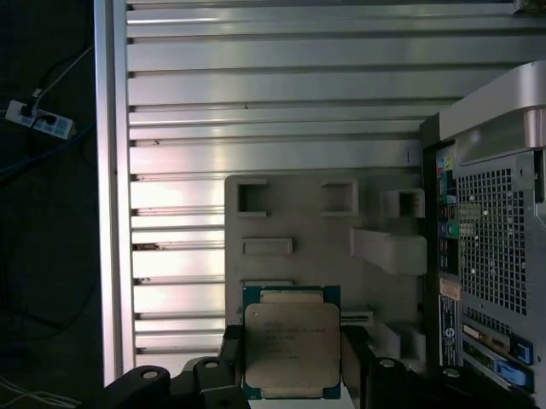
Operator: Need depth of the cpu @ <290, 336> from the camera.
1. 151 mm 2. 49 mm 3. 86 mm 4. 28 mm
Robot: 1.
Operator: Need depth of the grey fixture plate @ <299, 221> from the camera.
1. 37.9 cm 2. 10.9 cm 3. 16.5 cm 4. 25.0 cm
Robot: 1.
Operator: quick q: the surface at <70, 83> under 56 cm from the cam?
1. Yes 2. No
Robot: 2.
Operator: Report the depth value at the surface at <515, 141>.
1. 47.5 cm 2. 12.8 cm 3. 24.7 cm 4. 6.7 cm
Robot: 3.
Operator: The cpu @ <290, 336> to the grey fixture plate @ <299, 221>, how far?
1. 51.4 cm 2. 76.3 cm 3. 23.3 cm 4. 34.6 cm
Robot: 3.
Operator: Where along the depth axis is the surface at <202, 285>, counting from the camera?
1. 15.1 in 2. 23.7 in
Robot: 1.
